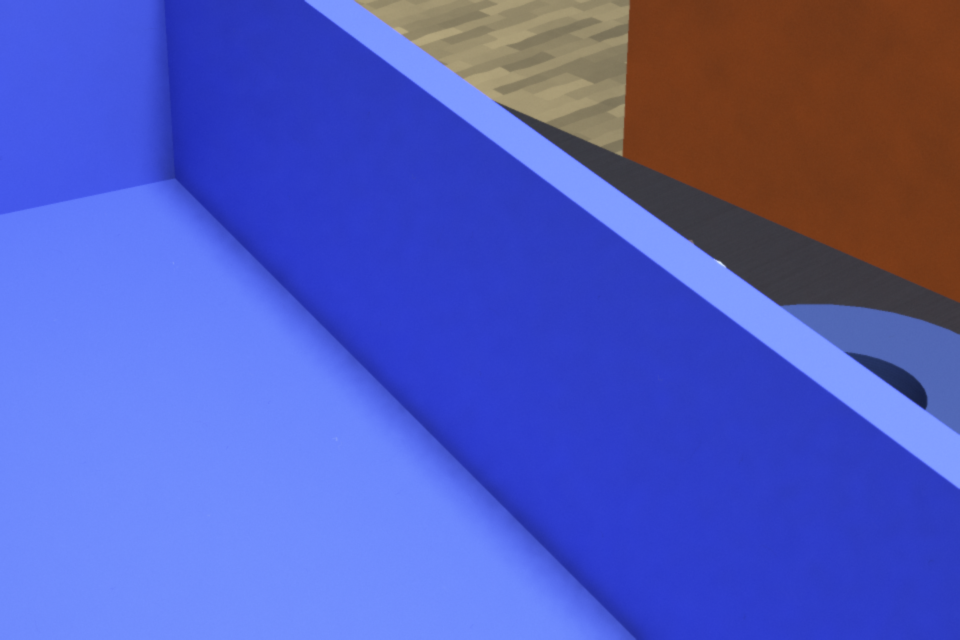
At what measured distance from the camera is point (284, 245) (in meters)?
0.481

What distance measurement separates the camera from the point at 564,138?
56.7 cm

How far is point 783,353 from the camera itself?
1.041 feet

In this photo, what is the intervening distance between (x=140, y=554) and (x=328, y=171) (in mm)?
95

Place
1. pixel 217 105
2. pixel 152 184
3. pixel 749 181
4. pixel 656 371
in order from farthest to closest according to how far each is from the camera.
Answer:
pixel 749 181
pixel 152 184
pixel 217 105
pixel 656 371

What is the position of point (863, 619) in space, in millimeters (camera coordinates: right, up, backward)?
(54, -42, -313)

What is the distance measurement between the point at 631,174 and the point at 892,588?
255mm

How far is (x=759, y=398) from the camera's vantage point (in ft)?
1.064

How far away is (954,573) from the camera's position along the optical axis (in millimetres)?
291

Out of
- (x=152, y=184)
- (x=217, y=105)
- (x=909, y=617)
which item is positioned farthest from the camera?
(x=152, y=184)

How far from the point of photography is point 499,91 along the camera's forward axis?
2189 millimetres

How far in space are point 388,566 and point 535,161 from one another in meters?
0.078

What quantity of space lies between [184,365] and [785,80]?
1.443 ft

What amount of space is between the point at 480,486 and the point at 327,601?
0.150 feet

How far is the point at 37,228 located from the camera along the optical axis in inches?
20.14

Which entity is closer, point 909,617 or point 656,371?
point 909,617

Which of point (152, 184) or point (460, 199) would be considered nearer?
point (460, 199)

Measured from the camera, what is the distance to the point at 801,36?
832 millimetres

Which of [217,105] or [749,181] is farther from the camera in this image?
[749,181]

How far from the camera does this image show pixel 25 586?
0.388 m

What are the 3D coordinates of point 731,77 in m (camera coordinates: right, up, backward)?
(0.099, 0.095, -0.866)

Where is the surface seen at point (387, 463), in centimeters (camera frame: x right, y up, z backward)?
(-1.8, -2.8, -42.4)

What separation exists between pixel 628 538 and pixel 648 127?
554 millimetres
